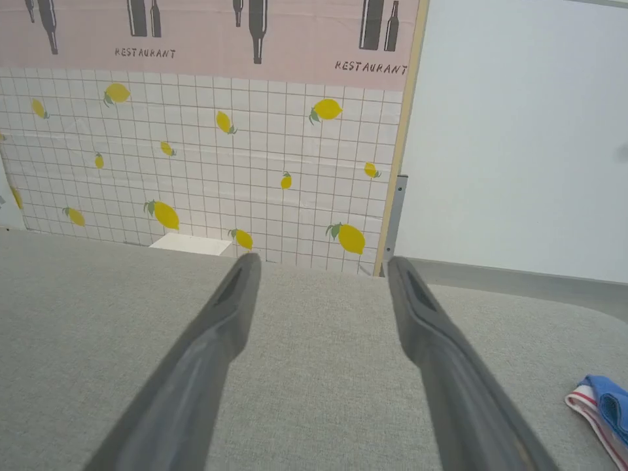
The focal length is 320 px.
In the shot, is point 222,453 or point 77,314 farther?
point 77,314

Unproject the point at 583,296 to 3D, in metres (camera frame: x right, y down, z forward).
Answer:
(0.810, 0.184, 0.951)

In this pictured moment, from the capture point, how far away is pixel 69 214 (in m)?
0.991

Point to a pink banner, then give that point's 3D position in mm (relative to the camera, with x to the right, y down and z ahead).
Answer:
[188, 33], at (-293, -472, 732)

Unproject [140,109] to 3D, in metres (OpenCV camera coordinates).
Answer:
(-0.451, -0.328, 0.822)

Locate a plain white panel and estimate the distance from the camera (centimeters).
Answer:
(567, 131), 84.0 centimeters

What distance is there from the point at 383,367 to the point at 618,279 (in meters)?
1.114

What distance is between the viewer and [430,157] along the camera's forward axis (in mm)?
919

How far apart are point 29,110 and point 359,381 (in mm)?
1138

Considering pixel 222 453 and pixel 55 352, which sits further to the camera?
pixel 55 352

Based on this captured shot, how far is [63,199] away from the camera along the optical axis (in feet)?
3.186

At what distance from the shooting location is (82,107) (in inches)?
33.15

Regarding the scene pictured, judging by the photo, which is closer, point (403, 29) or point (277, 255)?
point (403, 29)

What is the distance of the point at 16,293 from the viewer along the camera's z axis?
336mm

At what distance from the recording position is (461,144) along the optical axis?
89.3 centimetres

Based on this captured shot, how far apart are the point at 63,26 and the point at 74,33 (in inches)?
1.36

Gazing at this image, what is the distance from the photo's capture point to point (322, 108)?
755mm

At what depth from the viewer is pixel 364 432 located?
22.9cm

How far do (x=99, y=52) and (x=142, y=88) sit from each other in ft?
0.451
